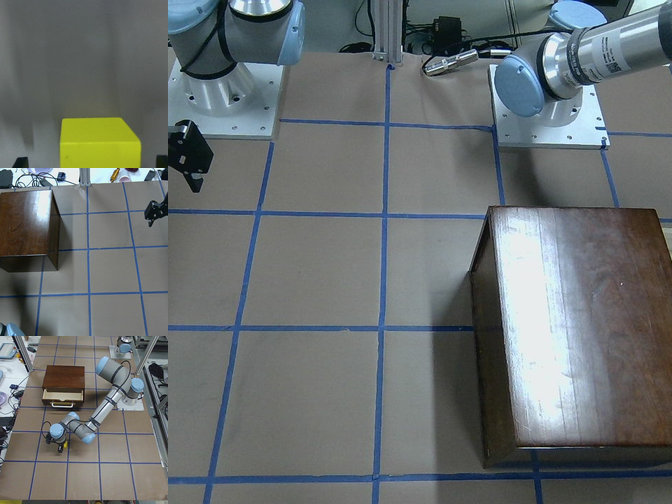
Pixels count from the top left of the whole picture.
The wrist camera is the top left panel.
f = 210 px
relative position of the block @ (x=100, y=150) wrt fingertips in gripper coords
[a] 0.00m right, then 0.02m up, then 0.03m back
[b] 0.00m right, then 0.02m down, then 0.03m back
a
